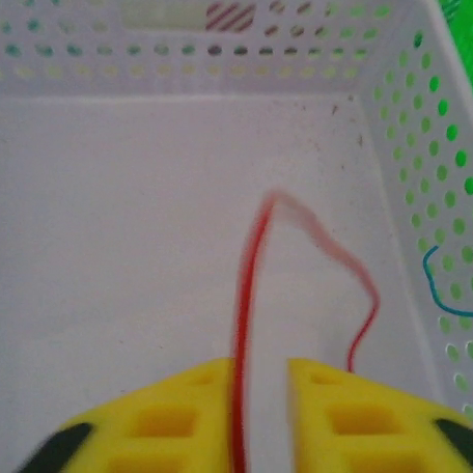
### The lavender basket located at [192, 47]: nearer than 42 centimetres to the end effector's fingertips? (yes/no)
Yes.

